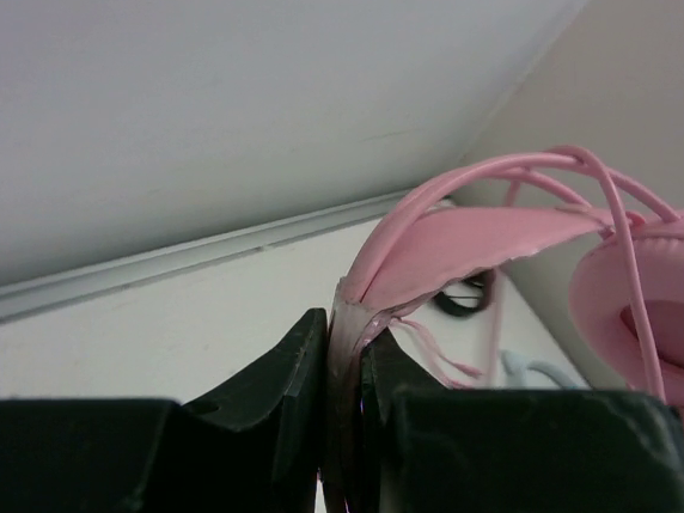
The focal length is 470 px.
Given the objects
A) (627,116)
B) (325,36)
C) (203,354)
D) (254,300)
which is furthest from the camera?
(627,116)

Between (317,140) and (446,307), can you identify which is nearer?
(317,140)

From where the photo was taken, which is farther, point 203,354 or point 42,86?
point 203,354

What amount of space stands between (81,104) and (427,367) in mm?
595

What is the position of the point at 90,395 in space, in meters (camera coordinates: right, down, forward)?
(-0.289, 0.160, 0.541)

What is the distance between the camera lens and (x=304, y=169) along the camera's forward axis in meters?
0.768

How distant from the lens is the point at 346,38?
58.0 cm

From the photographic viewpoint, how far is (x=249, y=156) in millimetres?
667

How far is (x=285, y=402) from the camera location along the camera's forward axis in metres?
0.074

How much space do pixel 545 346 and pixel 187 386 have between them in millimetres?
690

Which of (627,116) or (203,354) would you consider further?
(627,116)

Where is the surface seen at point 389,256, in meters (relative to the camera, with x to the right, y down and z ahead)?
(0.013, 0.000, 0.131)

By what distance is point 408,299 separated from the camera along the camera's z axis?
0.119 m

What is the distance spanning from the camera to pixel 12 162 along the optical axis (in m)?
0.475

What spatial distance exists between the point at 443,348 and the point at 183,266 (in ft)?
1.467

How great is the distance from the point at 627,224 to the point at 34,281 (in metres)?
0.667

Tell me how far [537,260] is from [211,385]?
29.00 inches

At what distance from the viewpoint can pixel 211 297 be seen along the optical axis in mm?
677

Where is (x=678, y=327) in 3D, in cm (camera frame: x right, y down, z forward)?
(13.8, 2.9, 18.4)

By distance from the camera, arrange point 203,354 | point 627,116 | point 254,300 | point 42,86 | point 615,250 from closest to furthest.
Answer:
point 615,250 → point 42,86 → point 203,354 → point 254,300 → point 627,116

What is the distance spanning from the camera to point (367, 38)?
1.969 feet

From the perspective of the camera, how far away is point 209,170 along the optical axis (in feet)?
2.125

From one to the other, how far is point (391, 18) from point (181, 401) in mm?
546
